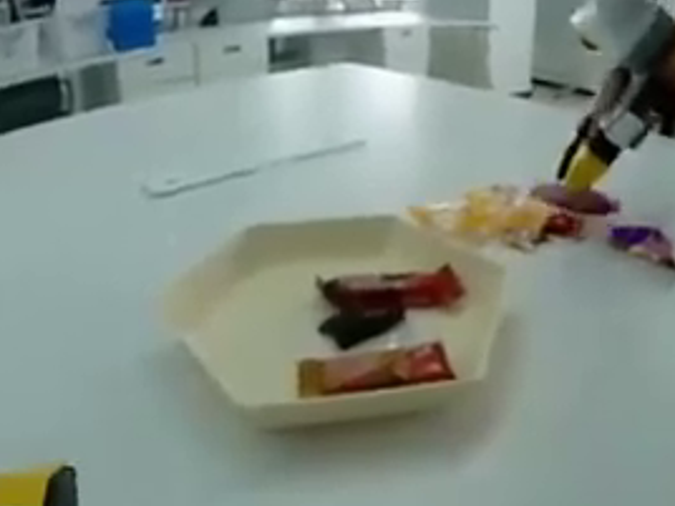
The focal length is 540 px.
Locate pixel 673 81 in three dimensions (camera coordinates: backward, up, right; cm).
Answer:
(-36.4, 14.4, 27.8)

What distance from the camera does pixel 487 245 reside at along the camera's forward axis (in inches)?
17.38

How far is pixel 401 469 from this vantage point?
0.789 ft

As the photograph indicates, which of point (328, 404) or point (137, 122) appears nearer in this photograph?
point (328, 404)

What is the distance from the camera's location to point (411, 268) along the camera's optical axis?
392 millimetres

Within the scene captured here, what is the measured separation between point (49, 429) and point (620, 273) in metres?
0.43

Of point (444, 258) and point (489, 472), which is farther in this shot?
point (444, 258)

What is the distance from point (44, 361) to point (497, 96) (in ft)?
3.05

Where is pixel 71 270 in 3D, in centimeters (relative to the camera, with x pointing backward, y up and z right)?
(-42.3, -1.6, -23.2)

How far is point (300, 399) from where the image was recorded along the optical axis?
9.78 inches

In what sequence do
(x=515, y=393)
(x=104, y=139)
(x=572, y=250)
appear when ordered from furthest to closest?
(x=104, y=139) > (x=572, y=250) > (x=515, y=393)

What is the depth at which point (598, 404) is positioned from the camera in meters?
0.27

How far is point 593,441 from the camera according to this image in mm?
243

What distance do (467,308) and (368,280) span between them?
0.07 metres

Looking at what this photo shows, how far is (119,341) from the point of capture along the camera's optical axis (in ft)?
1.10

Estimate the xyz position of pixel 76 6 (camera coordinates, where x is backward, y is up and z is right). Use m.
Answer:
(-2.079, 1.131, -1.240)

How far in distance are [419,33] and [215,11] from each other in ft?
5.01

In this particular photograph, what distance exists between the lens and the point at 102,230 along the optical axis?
0.49 meters

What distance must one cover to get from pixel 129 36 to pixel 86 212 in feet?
6.94

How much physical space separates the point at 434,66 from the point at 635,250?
3.76 metres

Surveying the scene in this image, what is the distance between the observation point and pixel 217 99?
3.302 feet

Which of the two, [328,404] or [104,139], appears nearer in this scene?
[328,404]

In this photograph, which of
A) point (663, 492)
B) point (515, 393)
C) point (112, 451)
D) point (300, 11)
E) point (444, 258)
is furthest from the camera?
point (300, 11)
